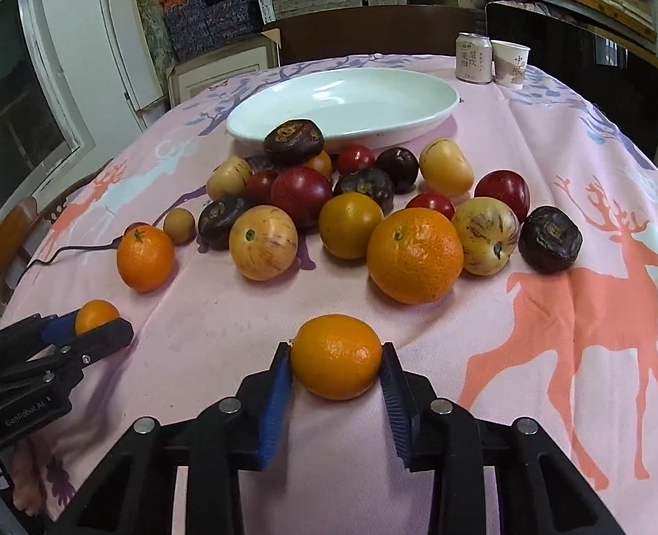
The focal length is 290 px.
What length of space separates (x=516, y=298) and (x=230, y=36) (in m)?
1.61

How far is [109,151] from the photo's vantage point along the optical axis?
101.8 cm

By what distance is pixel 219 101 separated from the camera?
1.599ft

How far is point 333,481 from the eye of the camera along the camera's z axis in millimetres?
93

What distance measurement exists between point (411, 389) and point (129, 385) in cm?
15.8

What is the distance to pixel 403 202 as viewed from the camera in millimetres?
200

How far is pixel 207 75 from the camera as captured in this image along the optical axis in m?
1.11

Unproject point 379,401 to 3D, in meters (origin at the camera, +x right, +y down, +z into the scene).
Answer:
(0.021, 0.056, 0.113)

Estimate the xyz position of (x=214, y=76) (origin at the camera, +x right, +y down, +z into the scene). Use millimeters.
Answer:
(-553, -919, 1112)

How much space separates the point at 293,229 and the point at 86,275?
221 millimetres

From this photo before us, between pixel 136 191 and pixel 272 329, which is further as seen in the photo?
pixel 136 191

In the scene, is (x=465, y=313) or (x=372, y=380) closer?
(x=372, y=380)

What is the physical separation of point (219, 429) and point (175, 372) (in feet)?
0.31

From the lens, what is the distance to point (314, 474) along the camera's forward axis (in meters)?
0.10

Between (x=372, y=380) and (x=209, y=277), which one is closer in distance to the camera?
(x=372, y=380)

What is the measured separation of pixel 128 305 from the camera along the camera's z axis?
0.18 m

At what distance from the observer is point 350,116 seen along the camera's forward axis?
0.982 ft
